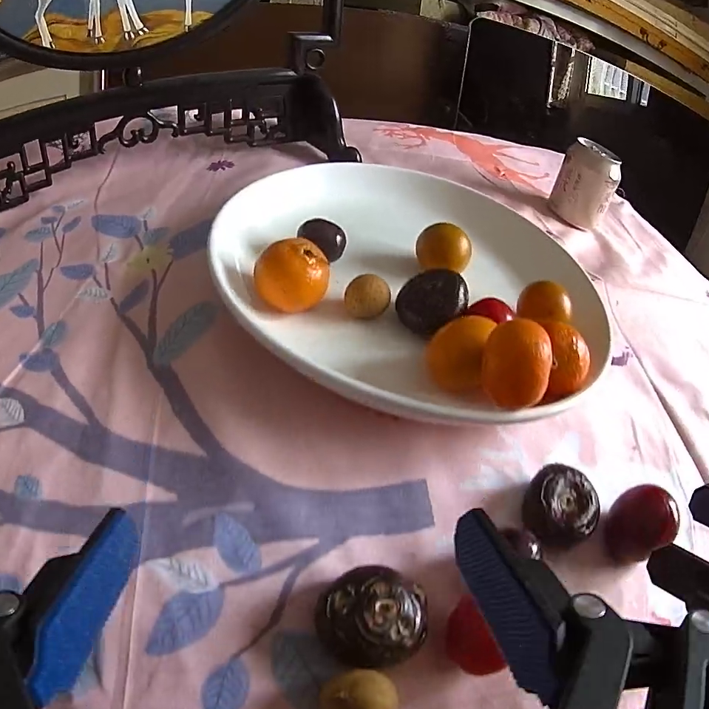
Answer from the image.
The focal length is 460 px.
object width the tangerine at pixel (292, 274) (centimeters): 4.0
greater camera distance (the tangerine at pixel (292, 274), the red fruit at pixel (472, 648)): tangerine
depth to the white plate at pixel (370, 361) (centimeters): 22.9
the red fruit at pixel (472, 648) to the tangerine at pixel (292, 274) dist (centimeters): 18.9
